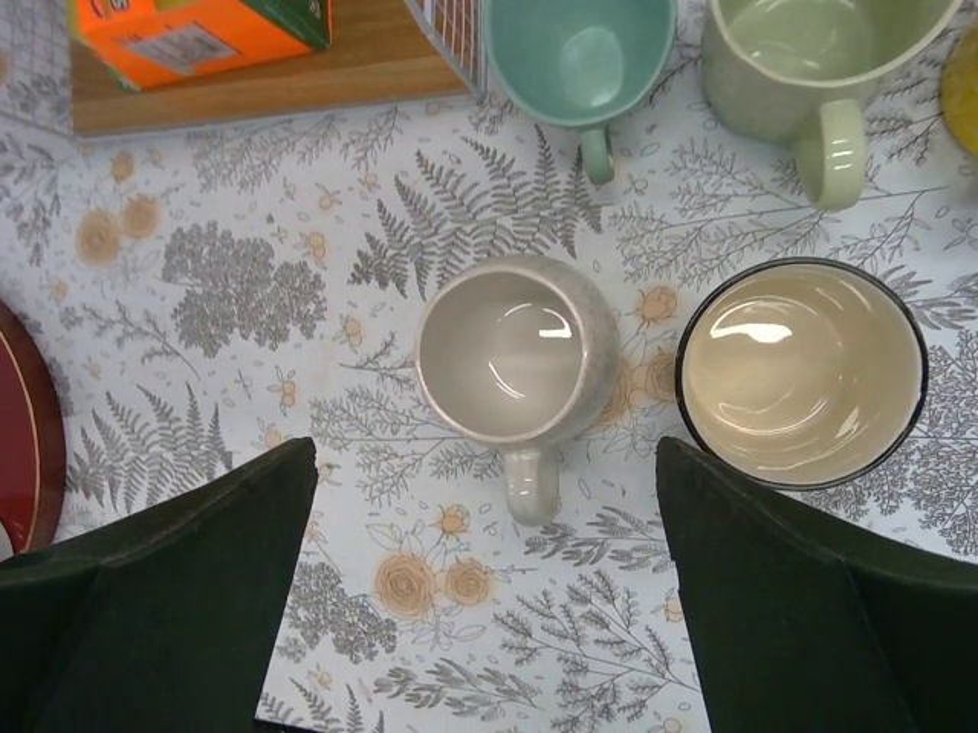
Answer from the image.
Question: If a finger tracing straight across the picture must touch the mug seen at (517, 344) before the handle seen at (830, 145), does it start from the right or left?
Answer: left

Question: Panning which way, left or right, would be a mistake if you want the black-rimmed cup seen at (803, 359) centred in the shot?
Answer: left

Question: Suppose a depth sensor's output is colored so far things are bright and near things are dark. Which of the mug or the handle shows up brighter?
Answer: the mug

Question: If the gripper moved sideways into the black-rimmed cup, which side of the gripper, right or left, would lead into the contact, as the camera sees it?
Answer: right

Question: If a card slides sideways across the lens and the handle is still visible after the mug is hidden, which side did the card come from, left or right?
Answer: left

